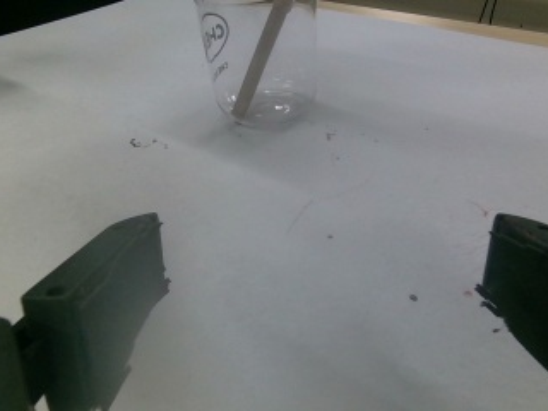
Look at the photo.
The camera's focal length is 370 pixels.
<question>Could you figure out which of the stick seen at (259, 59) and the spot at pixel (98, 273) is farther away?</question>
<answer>The stick seen at (259, 59) is more distant.</answer>
